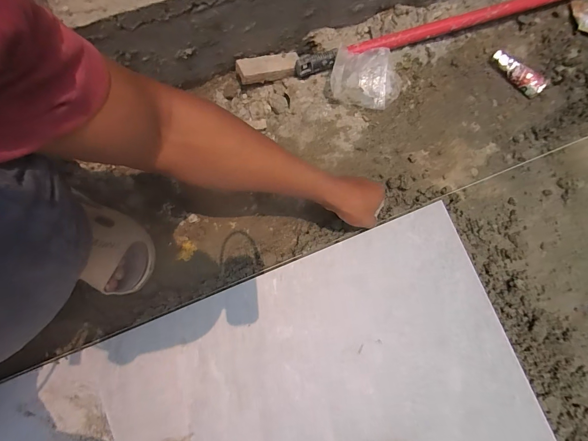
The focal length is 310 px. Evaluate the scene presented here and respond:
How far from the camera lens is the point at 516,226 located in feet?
1.855

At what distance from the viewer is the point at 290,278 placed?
19.13 inches

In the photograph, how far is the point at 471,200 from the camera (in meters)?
0.570

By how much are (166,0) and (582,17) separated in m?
0.780

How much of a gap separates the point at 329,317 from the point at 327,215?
0.171 metres

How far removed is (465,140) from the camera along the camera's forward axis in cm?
58.9

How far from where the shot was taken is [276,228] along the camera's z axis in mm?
546

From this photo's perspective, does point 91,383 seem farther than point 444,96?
No

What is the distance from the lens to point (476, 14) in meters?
0.574

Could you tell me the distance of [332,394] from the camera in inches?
18.25

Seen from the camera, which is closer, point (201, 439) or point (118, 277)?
point (201, 439)

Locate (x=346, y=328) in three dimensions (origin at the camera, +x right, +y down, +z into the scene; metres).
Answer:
(0.080, 0.166, 0.477)

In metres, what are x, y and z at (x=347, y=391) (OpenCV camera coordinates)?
(0.079, 0.256, 0.465)

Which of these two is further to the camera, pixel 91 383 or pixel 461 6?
pixel 461 6

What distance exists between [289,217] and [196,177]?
9.67 inches

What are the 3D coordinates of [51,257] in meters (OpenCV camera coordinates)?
(-0.132, 0.020, 0.169)

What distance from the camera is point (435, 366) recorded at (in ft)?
1.555

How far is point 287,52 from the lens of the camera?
56.9 centimetres

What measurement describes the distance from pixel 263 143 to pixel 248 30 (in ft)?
0.841

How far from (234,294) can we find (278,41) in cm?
43.3

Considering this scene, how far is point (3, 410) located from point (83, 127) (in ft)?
1.653
